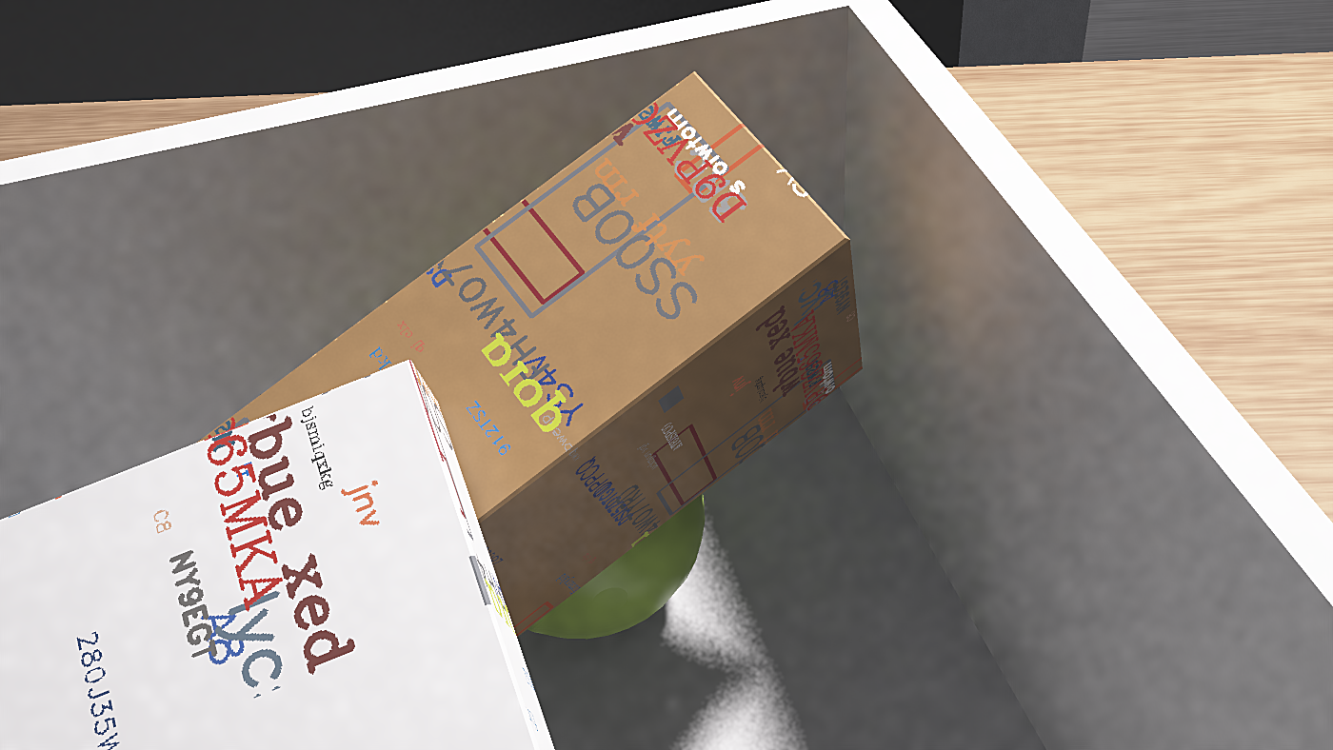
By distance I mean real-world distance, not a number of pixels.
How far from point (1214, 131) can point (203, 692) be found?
55.4 centimetres

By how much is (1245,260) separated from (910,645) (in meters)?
0.25

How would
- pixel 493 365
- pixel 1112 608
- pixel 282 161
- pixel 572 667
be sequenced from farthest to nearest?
pixel 572 667, pixel 282 161, pixel 1112 608, pixel 493 365

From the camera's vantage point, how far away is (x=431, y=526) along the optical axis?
322mm

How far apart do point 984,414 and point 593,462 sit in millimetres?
136

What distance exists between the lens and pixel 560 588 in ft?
1.40

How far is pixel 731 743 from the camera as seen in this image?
1.543ft

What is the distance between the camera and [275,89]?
6.728ft

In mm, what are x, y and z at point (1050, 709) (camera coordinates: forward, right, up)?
(450, 116, -101)

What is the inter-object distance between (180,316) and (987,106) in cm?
41.6

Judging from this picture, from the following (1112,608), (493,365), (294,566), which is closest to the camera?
(294,566)

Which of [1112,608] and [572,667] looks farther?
[572,667]

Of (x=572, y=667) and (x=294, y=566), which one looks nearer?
(x=294, y=566)

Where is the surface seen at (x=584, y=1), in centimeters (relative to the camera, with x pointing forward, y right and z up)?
(217.6, -12.0, 54.4)

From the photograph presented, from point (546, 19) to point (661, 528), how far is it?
178.3 centimetres

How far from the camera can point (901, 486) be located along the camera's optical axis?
53.9 cm

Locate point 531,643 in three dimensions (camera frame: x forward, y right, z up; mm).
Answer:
(504, -45, -91)

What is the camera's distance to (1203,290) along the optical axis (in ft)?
2.03

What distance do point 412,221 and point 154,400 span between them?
10.6 centimetres

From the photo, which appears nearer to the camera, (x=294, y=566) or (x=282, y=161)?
(x=294, y=566)

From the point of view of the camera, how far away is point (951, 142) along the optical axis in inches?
16.45

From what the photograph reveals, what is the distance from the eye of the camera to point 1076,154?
693 millimetres

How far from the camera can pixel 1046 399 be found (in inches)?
15.66
